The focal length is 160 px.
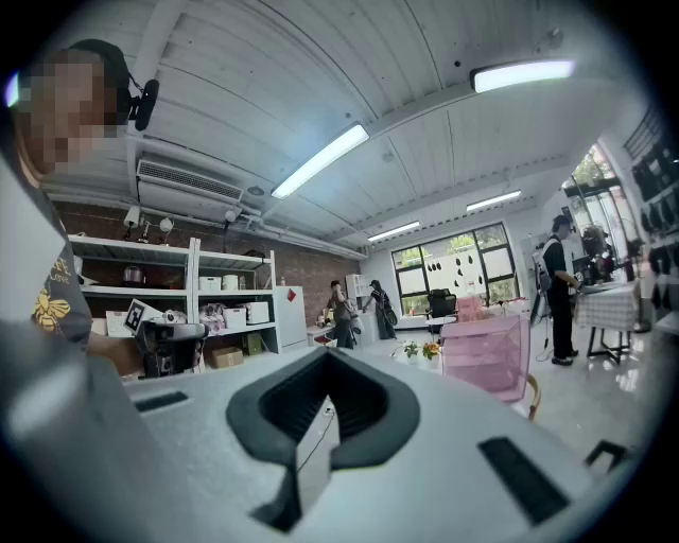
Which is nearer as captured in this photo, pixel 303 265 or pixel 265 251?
pixel 265 251

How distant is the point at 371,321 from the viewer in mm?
4109

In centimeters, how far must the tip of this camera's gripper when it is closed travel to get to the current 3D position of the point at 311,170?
169.9

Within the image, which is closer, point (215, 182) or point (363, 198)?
point (215, 182)

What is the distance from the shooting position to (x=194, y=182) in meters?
1.360

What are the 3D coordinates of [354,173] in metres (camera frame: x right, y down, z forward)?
(0.326, -1.379, 2.019)

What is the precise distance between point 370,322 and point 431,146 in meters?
3.901

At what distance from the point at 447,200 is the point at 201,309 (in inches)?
164.62

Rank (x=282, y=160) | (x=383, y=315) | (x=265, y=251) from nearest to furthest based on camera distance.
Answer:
(x=282, y=160)
(x=265, y=251)
(x=383, y=315)

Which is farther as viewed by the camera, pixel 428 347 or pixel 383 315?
pixel 383 315

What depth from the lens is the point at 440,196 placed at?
2492 millimetres

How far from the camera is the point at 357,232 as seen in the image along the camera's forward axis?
370.4 cm

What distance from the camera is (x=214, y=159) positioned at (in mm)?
1346

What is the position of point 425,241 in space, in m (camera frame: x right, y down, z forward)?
(2.966, -0.969, 4.566)

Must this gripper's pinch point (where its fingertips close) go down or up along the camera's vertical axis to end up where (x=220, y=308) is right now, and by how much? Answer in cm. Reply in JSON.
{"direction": "down", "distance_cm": 37.0}

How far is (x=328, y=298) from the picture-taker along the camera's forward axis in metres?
3.992

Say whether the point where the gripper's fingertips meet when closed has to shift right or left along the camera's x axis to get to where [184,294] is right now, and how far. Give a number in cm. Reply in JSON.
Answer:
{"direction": "left", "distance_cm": 145.3}

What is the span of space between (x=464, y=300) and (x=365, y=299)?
276.5 cm

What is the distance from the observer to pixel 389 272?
506.0 cm

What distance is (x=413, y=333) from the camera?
4.045m

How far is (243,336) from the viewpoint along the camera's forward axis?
6.503 ft

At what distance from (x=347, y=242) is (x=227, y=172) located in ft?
11.863

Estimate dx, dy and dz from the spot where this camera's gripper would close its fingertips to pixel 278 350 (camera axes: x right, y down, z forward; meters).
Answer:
(-0.681, 0.967, 1.801)

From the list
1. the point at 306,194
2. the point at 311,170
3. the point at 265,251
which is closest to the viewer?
the point at 311,170

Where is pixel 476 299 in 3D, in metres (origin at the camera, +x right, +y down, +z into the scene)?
(3.177, 0.603, 2.774)

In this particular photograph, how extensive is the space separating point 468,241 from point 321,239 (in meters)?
4.269

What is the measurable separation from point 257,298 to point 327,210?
1.959 metres
